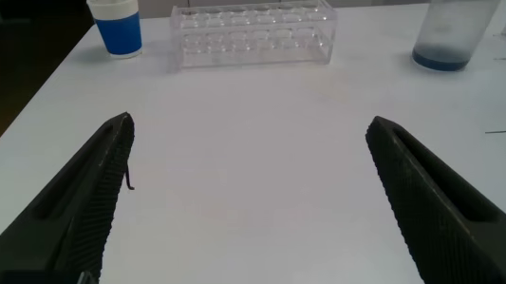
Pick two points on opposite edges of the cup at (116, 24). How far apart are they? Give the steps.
Physical size: about 6.4 cm
Edges: (97, 26), (139, 22)
Apparent size = sqrt((139 - 97)^2 + (26 - 22)^2) = 42 px
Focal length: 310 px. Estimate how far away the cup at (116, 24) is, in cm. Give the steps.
Depth = focal length * physical size / apparent size = 310 * 6.4 / 42 = 47.2 cm
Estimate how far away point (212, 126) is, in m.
0.363
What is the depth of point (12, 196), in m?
0.296
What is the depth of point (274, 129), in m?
0.355
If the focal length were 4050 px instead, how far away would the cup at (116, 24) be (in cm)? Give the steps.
Depth = focal length * physical size / apparent size = 4050 * 6.4 / 42 = 617.1 cm
